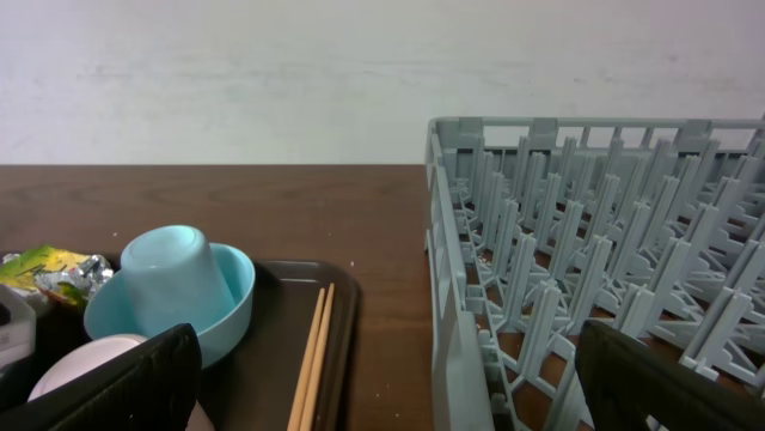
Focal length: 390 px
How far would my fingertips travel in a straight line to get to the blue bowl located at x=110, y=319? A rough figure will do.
11 in
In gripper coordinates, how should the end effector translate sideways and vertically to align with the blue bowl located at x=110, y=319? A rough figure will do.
8 in to the left, 5 in down
